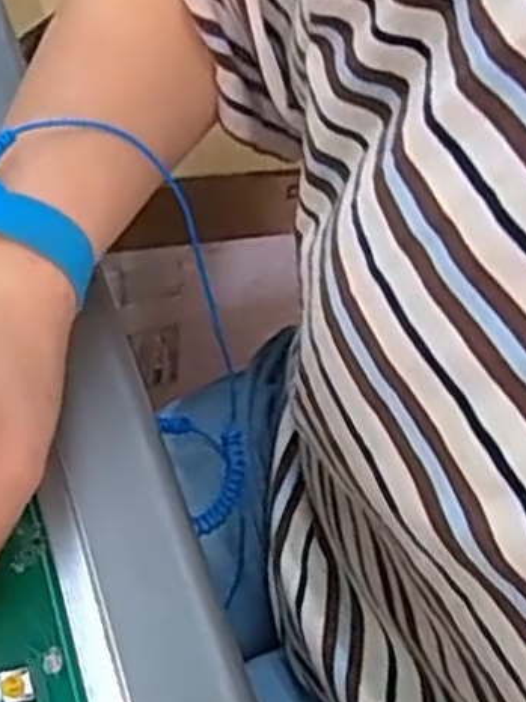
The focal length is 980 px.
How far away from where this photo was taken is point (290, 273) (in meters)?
0.877

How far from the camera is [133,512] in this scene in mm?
316

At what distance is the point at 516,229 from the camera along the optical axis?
24.8 centimetres

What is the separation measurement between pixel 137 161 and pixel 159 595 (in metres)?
0.158

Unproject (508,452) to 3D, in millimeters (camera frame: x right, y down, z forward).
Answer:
(59, 25, 245)

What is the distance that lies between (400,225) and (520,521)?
0.086 m

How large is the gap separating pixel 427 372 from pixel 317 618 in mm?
151

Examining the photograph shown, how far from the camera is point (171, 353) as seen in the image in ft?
2.882

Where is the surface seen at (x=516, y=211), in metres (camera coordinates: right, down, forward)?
(0.060, -0.033, 0.247)

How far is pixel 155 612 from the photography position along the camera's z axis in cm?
29.6

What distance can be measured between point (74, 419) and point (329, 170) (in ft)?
0.391

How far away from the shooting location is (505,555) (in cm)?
24.3

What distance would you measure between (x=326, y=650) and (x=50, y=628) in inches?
4.62

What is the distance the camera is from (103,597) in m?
0.297

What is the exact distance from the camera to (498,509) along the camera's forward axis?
246 mm

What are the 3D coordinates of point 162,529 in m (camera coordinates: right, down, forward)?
(-0.033, 0.059, 0.315)

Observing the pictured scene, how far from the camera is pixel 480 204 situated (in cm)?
25.4

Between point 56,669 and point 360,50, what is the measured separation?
8.23 inches
